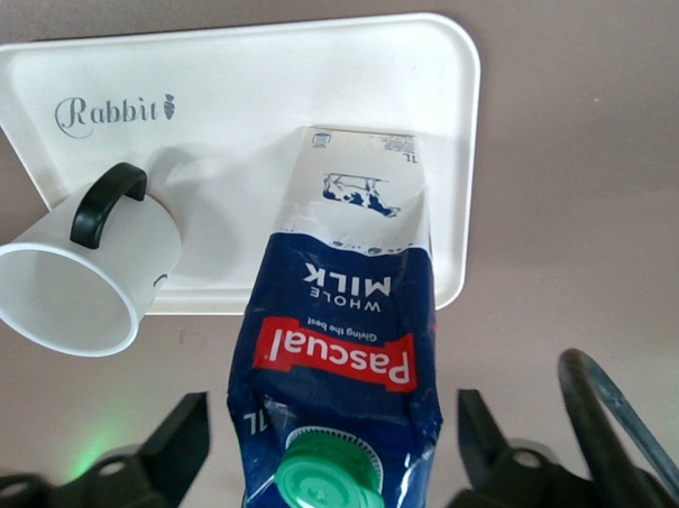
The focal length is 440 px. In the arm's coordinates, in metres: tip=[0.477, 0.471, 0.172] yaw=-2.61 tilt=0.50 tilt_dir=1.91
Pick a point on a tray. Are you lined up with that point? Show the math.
Tray: at (225, 93)
Where the gripper would land: (367, 189)
Gap right in the image ≈ -0.087 m
Gap up in the image ≈ 0.065 m
Image right, in the arm's axes = (cos(yaw), sin(yaw)) = (cos(-2.61), sin(-2.61)) = (-0.862, -0.507)
Image up, in the arm's axes = (-sin(yaw), cos(yaw)) = (0.507, -0.862)
Move = gap right × image right + gap up × image up = -0.087 × (-0.862, -0.507) + 0.065 × (0.507, -0.862) = (0.108, -0.012) m
New position = tip + move = (0.477, 0.471) + (0.108, -0.012) = (0.585, 0.459) m
Length of the move = √(0.108² + (-0.012)²) = 0.109 m
Lined up (within 0.02 m)? 0.109 ≥ 0.02, so no
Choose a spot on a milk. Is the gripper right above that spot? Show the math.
Milk: at (347, 305)
Where the gripper would land: (367, 189)
Gap right in the image ≈ 0.004 m
Gap up in the image ≈ 0.029 m (measured parallel to the ground, though from here the point appears below the landing spot)
Image right, in the arm's axes = (cos(yaw), sin(yaw)) = (cos(-2.61), sin(-2.61)) = (-0.862, -0.507)
Image up, in the arm's axes = (-sin(yaw), cos(yaw)) = (0.507, -0.862)
Move = gap right × image right + gap up × image up = 0.004 × (-0.862, -0.507) + 0.029 × (0.507, -0.862) = (0.011, -0.027) m
New position = tip + move = (0.477, 0.471) + (0.011, -0.027) = (0.488, 0.444) m
Length of the move = √(0.011² + (-0.027)²) = 0.029 m
Lined up (within 0.02 m)? 0.029 ≥ 0.02, so no
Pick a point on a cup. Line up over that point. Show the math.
Cup: at (91, 285)
Where the gripper would land: (367, 189)
Gap right in the image ≈ -0.177 m
Gap up in the image ≈ -0.043 m
Image right, in the arm's axes = (cos(yaw), sin(yaw)) = (cos(-2.61), sin(-2.61)) = (-0.862, -0.507)
Image up, in the arm's axes = (-sin(yaw), cos(yaw)) = (0.507, -0.862)
Move = gap right × image right + gap up × image up = -0.177 × (-0.862, -0.507) + (-0.043) × (0.507, -0.862) = (0.131, 0.127) m
New position = tip + move = (0.477, 0.471) + (0.131, 0.127) = (0.608, 0.598) m
Length of the move = √(0.131² + 0.127²) = 0.182 m
Already lined up (within 0.02 m)? 0.182 ≥ 0.02, so no
